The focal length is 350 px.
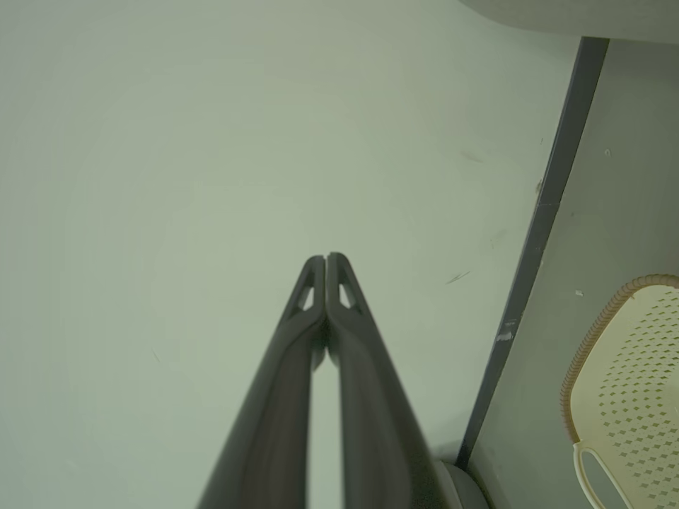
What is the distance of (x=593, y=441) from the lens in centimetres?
46.4

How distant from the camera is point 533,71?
503 mm

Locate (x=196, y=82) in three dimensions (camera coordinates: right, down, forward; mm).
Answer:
(-181, -219, 432)

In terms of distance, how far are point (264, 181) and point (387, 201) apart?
200 millimetres

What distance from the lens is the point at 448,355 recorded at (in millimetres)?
856

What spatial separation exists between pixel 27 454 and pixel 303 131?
1090 mm

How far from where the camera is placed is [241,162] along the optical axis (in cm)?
50.4

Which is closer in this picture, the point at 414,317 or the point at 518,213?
the point at 518,213

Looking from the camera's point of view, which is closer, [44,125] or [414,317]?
[44,125]

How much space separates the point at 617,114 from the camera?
50.6 cm

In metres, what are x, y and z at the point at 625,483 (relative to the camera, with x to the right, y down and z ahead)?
(0.337, 0.270, 0.426)

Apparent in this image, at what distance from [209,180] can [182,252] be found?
0.143 meters

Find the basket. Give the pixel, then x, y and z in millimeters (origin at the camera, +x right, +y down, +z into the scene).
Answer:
[663,396], at (416, 183, 471)

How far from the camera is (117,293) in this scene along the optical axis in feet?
1.943

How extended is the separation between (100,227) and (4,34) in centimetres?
26.8

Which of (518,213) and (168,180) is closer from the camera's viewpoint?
(168,180)

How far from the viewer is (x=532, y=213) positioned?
650 millimetres

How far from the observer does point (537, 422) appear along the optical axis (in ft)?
2.624
